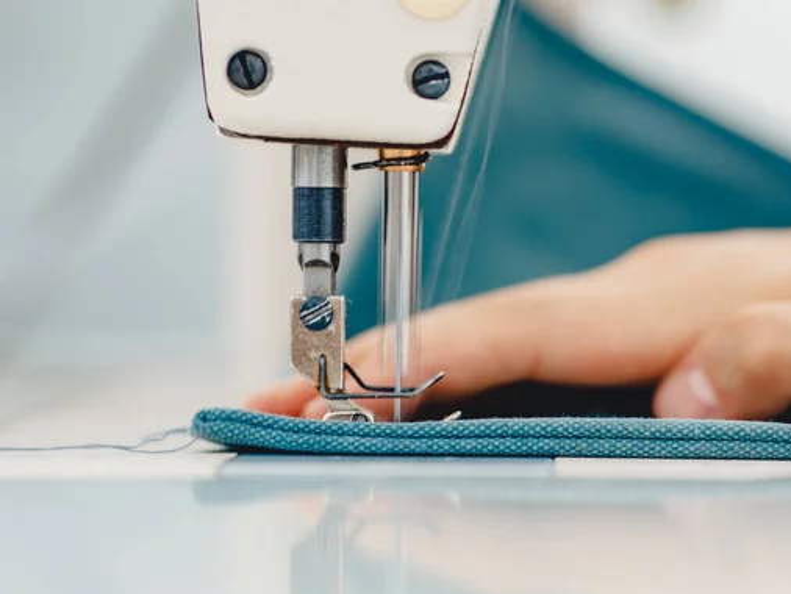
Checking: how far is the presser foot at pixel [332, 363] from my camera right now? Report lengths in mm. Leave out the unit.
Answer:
376
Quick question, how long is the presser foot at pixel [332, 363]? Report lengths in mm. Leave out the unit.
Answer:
42
